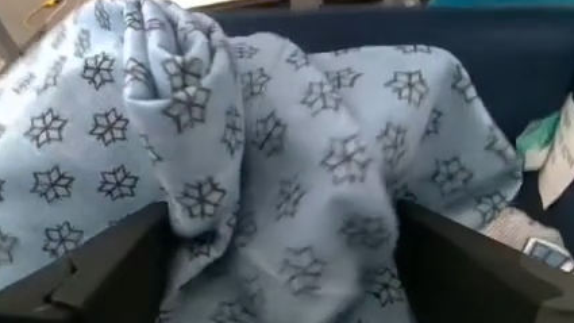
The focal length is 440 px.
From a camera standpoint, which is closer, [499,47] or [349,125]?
[349,125]

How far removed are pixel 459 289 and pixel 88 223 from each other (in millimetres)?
77

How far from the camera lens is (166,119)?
85mm

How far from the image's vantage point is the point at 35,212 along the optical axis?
0.092 metres

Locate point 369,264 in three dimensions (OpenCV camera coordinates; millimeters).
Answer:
(18, 23, 101)

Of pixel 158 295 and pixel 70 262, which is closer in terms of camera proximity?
pixel 70 262

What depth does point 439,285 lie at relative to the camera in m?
0.089

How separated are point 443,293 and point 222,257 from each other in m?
0.046

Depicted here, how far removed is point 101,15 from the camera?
0.322ft

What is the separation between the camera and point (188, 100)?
0.286 ft

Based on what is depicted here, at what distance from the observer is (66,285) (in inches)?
2.47

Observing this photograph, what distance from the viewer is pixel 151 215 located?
0.305ft

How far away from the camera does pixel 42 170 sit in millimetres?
90

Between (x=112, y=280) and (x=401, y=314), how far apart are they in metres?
0.066

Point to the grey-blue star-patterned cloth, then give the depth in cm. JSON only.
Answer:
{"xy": [249, 158], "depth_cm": 10.0}

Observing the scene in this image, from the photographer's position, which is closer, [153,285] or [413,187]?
[153,285]

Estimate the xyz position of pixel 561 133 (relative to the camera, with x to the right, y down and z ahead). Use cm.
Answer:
(11.6, -1.2, 20.0)

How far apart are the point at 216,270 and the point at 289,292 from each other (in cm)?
1.7
